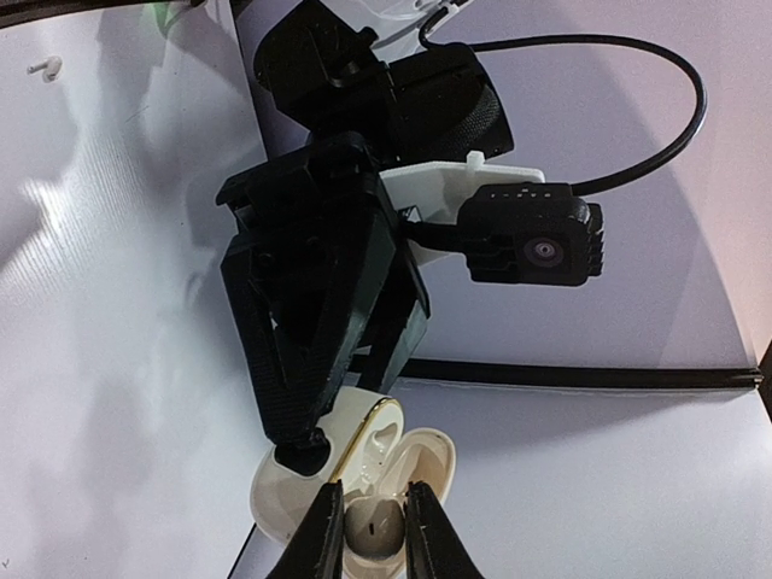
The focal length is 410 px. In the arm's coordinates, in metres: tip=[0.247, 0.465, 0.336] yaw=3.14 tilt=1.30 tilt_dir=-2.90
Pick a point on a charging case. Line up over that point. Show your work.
Charging case: at (376, 458)
Where the gripper would land: (372, 499)
Gap right in the picture: about 0.016 m
Gap up in the picture: about 0.000 m
Picture right, in the arm's axes = (cos(yaw), sin(yaw)) = (cos(3.14), sin(3.14)) = (-1.000, 0.002)
Picture up, in the arm's axes = (-sin(yaw), cos(yaw)) = (-0.002, -1.000)
Move = gap right * picture right + gap up * picture up = 0.016 * (-1.000, 0.002) + 0.000 * (-0.002, -1.000) = (-0.016, 0.000) m
New position = tip + move = (0.247, 0.465) + (-0.016, 0.000) = (0.231, 0.465) m
Distance to move = sqrt((-0.016)^2 + 0.000^2) = 0.016 m
Lined up to begin with (within 0.02 m)? 0.016 < 0.02, so yes
